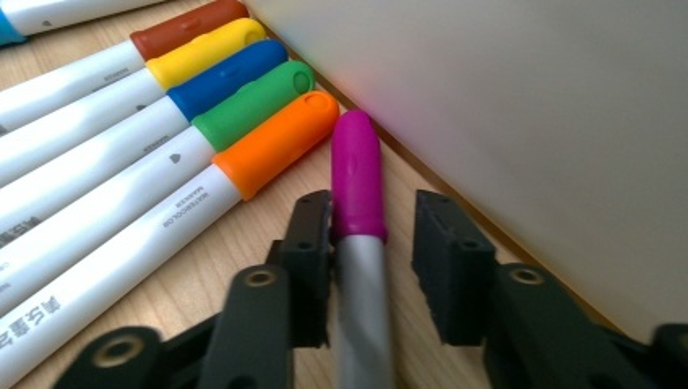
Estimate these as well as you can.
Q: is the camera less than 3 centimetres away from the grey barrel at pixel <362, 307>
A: No.
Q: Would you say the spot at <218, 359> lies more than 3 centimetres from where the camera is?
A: Yes.
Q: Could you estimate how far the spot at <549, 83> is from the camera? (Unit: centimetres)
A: Depth: 6.0 centimetres.
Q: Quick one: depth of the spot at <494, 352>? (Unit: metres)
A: Close to 0.066 metres.
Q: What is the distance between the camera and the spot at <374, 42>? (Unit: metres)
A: Its depth is about 0.092 metres.
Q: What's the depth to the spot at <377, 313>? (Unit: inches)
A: Roughly 3.1 inches from the viewpoint.
